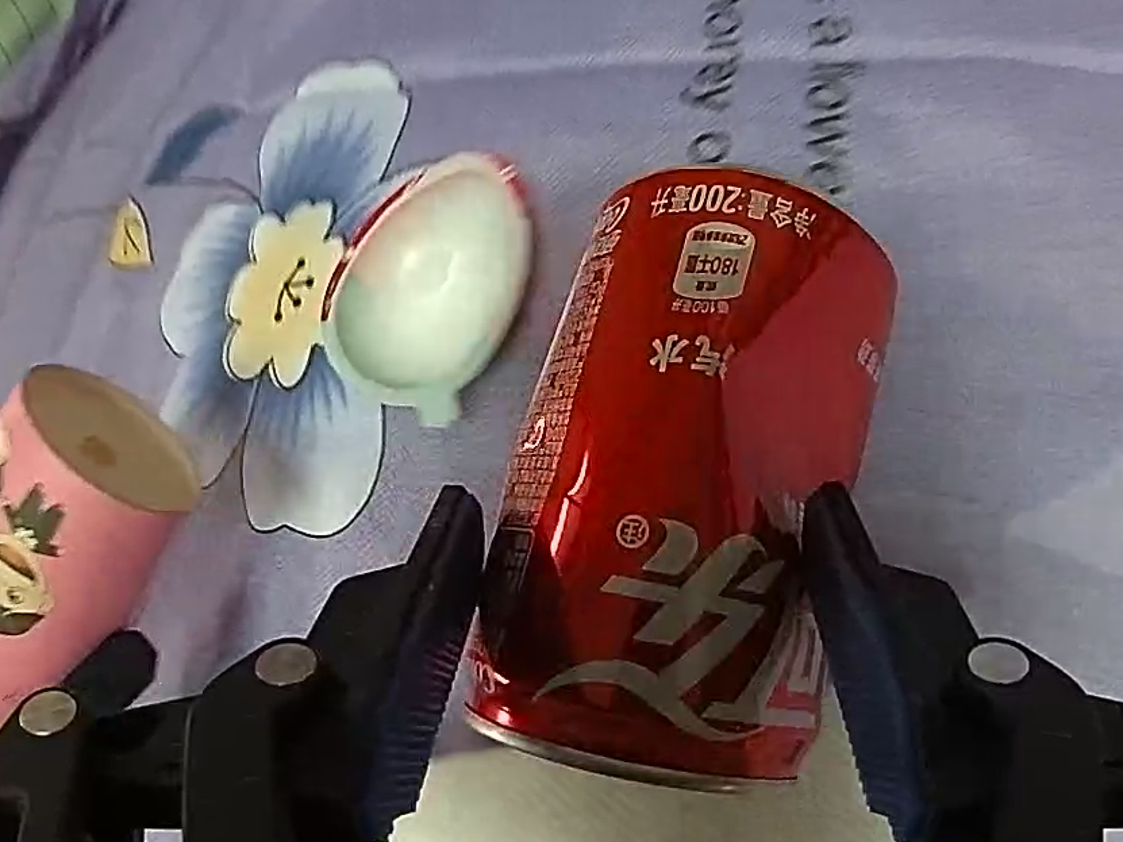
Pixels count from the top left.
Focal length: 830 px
Q1. The red soda can located at (706,457) — how wide is it in reality?
A1. approx. 44 mm

Q2. The red soda can located at (706,457) is how far from the camera?
A2. approx. 112 mm

